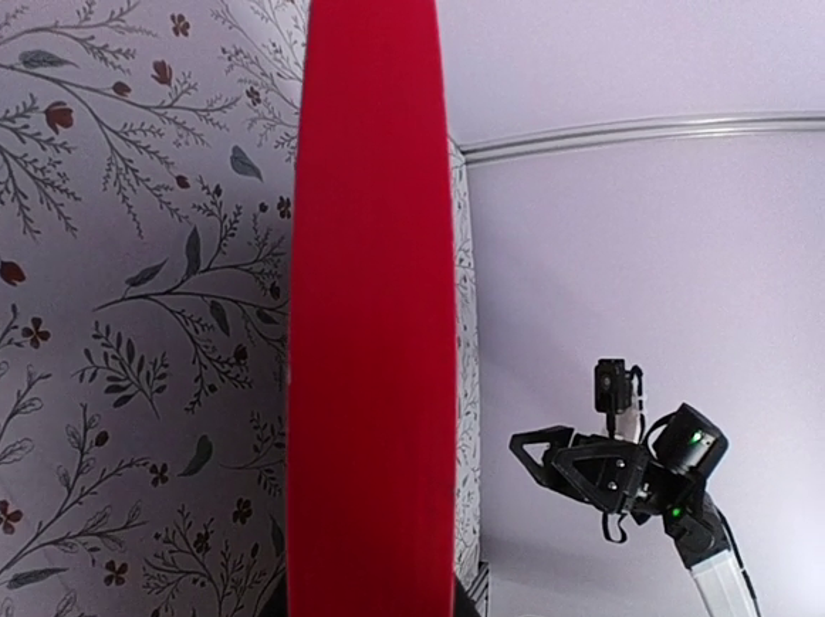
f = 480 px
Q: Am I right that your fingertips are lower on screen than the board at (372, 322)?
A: yes
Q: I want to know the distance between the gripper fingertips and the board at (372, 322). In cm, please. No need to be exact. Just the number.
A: 6
